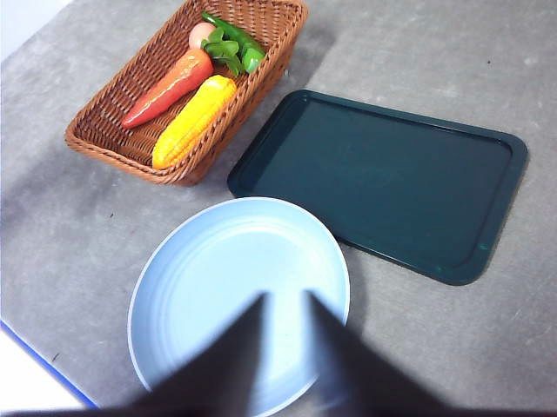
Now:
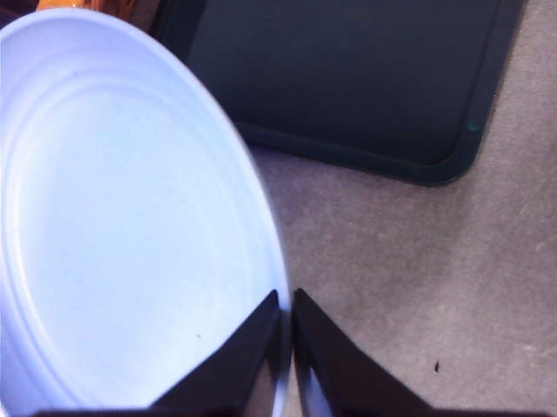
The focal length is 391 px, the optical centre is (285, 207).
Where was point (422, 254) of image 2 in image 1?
[440, 334]
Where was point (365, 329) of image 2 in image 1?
hidden
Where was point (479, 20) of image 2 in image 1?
[490, 180]
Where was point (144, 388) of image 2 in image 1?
hidden
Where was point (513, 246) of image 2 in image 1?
[510, 338]
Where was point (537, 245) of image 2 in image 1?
[527, 340]
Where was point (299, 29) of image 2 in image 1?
[362, 162]
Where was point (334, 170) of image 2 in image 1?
[376, 260]
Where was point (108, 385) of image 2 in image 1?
hidden
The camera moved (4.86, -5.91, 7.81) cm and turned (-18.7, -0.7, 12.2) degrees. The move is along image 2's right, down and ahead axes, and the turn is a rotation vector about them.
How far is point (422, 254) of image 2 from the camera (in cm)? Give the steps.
Match in image 1: (440, 334)
Lens distortion: small
With the camera's turn undone = (440, 334) rotated by (18.7, 0.7, -12.2) degrees = (449, 169)
Shift in y = 169 - 254 = -85 px
Pixels from centre = 169 - 207 = -38 px
Depth = (focal length · move down - pixels from centre · move ahead) / shift = (391 · (-5.91) - (-38) · 7.81) / (-85) = (-2310.81 - (-296.78)) / (-85) = -2014.03 / (-85) = 23.7 cm
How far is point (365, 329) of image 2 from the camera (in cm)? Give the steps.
Match in image 1: hidden, so can't triangulate
Depth by eye ≈ 23.9 cm
